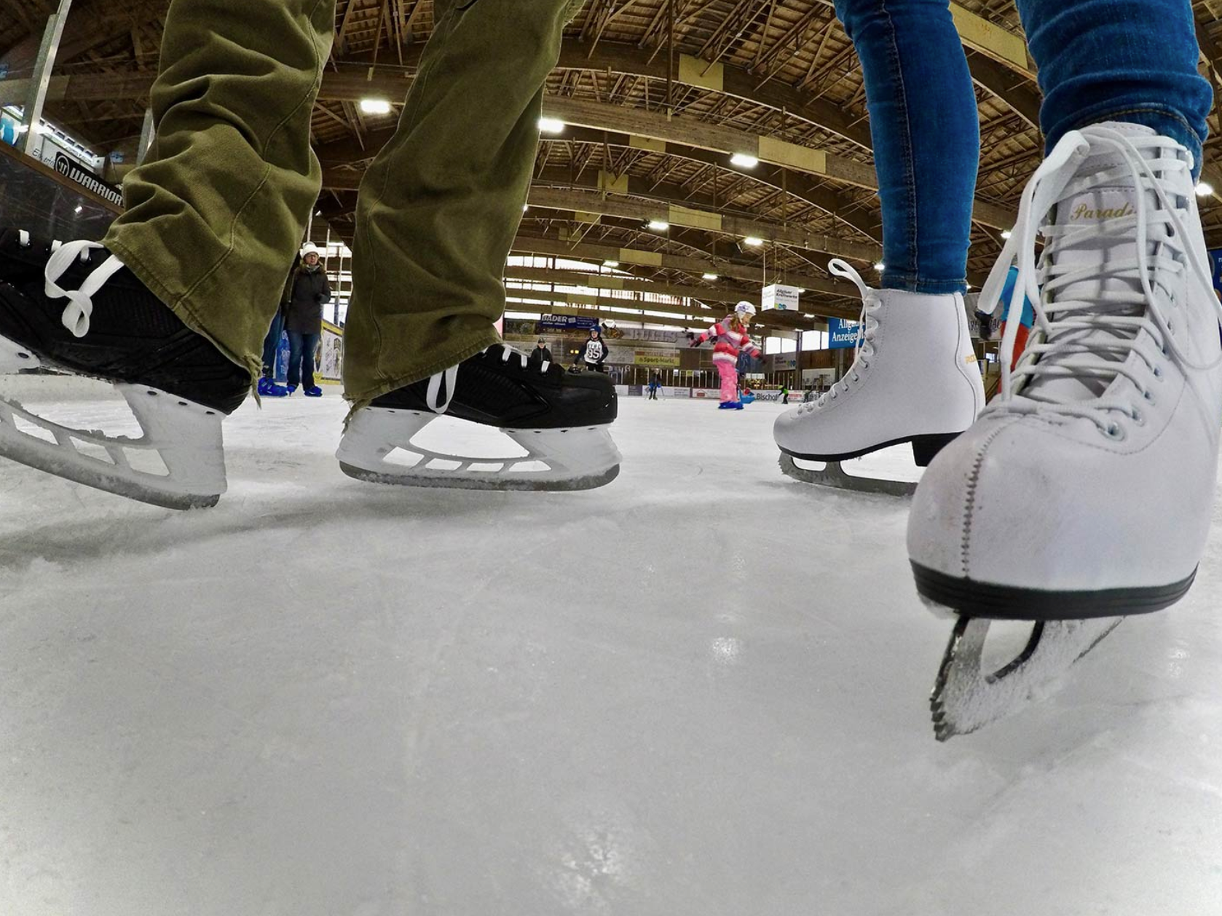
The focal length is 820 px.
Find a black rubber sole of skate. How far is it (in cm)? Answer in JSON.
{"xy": [1042, 601], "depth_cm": 32.1}
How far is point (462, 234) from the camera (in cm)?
66.8
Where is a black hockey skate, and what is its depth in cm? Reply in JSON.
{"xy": [496, 402], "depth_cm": 71.4}
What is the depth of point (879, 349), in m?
0.775
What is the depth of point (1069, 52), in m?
0.426
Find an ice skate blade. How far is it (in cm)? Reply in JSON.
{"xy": [432, 468], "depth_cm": 75.1}
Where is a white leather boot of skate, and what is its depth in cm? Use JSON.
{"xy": [1082, 421], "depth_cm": 35.8}
